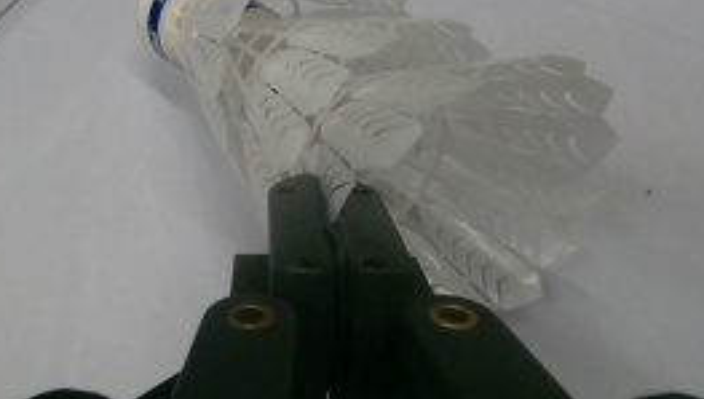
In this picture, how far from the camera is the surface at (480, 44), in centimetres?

approx. 16.8 centimetres

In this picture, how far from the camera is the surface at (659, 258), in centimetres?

approx. 13.8 centimetres

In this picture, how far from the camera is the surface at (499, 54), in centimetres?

approx. 16.8 centimetres

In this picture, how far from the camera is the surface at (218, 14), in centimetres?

approx. 15.7 centimetres

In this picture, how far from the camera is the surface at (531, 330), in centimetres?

approx. 13.3 centimetres

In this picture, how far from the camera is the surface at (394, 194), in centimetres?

approx. 13.0 centimetres

